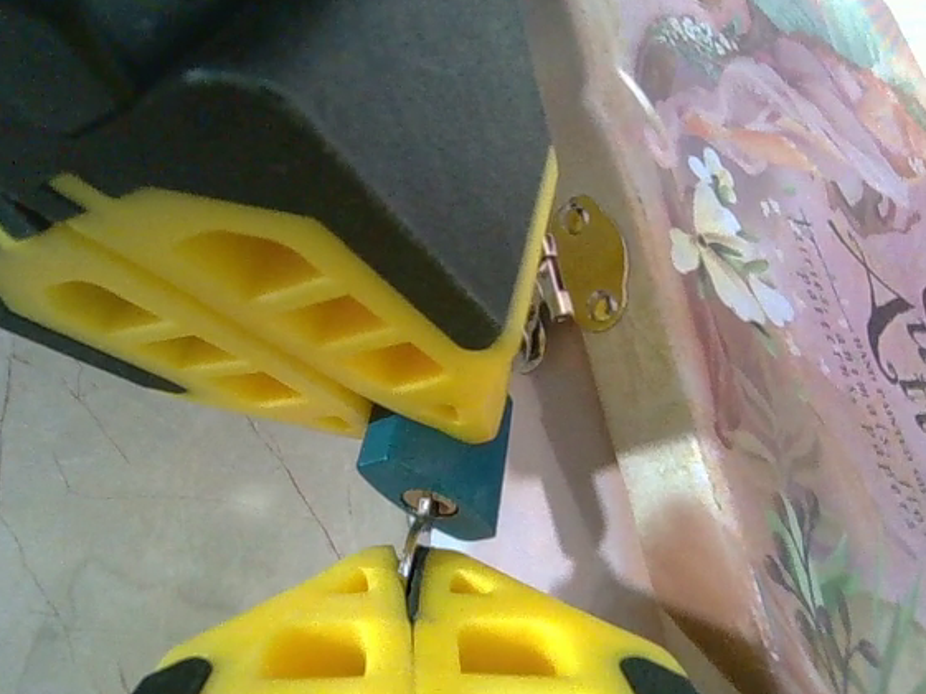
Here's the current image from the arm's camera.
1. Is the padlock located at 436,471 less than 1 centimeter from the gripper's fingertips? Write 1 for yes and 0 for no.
0
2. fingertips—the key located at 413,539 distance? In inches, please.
The straight-line distance between the gripper tips and the key located at 413,539 is 0.4 inches.
